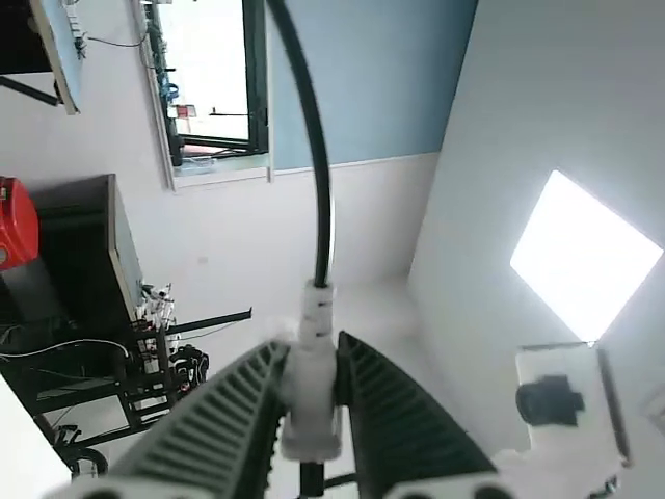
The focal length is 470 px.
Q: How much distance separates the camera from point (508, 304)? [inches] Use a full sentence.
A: Seen from the camera, point (508, 304) lies at a depth of 89.4 in.
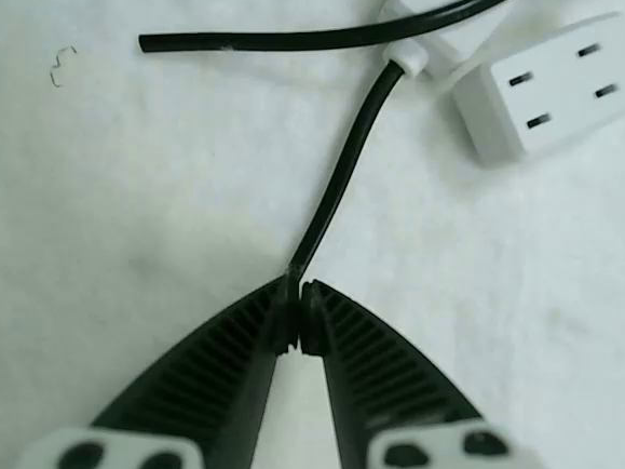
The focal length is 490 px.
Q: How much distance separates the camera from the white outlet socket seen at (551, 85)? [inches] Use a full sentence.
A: Seen from the camera, the white outlet socket seen at (551, 85) lies at a depth of 5.1 in.
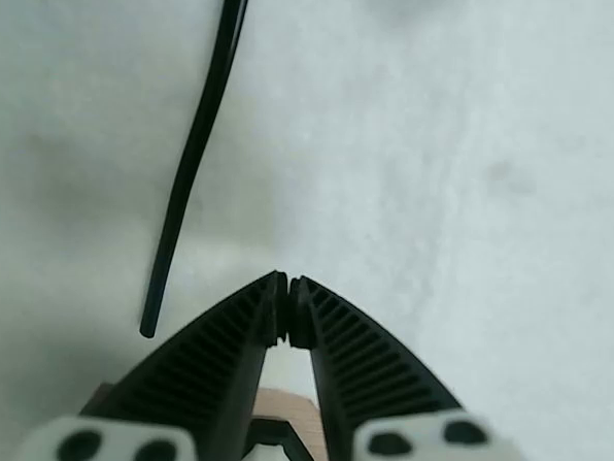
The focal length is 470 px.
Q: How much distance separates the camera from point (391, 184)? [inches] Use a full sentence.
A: Seen from the camera, point (391, 184) lies at a depth of 5.1 in.
